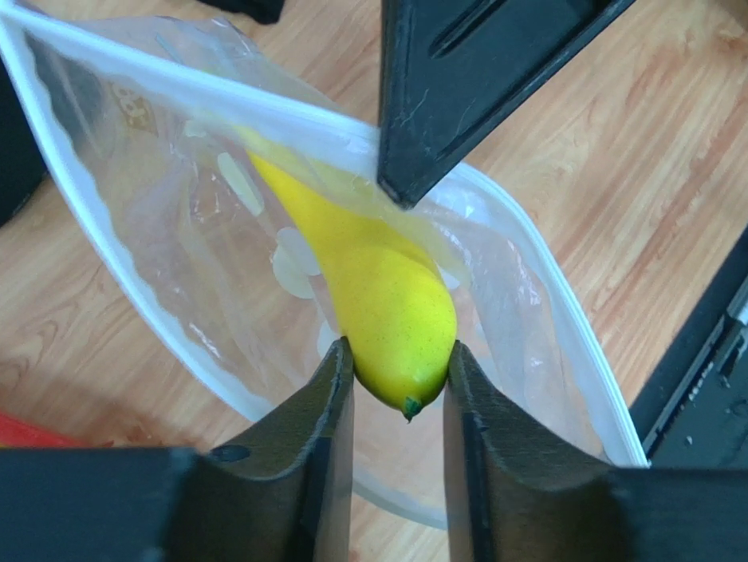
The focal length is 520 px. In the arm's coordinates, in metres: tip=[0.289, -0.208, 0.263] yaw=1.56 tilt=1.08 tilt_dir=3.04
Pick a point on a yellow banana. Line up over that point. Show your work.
Yellow banana: pixel (369, 281)
Where the gripper would land: (404, 358)
Gap right in the image: about -0.011 m
Gap up in the image: about 0.020 m
Image right, in the arm's axes = (cos(yaw), sin(yaw)) = (cos(1.56), sin(1.56)) = (0.011, 1.000)
Image up, in the arm's axes = (-sin(yaw), cos(yaw)) = (-1.000, 0.011)
Move = gap right * image right + gap up * image up = -0.011 * (0.011, 1.000) + 0.020 * (-1.000, 0.011) = (-0.020, -0.011) m
Target = tip + move = (0.289, -0.208) + (-0.020, -0.011) = (0.269, -0.219) m
Distance to move = sqrt((-0.020)^2 + (-0.011)^2) = 0.023 m
Lined up before the move (within 0.02 m)? 0.023 >= 0.02, so no
